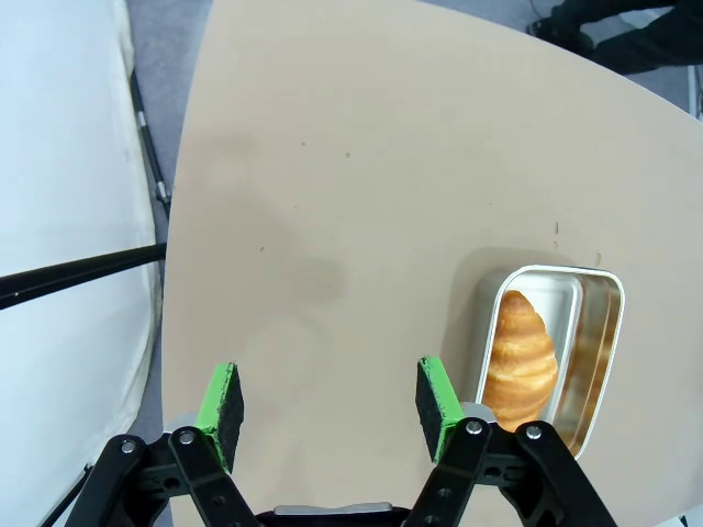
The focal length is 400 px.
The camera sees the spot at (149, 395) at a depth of 1319 mm.
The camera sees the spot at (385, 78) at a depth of 291 mm.
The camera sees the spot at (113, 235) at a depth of 1068 mm.
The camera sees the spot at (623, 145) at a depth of 309 mm.
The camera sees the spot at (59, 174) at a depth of 825 mm.
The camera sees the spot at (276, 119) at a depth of 291 mm.
